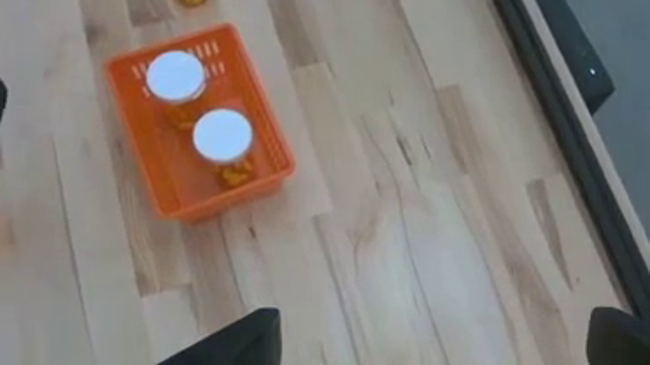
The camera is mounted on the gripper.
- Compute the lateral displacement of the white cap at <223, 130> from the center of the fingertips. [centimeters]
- Left: 13.4 centimeters.
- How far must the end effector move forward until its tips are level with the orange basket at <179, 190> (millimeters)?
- 383 millimeters.
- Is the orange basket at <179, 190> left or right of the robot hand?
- Left.
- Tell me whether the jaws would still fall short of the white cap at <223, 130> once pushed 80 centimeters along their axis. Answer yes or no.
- No.
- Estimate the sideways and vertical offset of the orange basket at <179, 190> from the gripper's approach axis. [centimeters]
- Left: 18.7 centimeters, down: 8.5 centimeters.
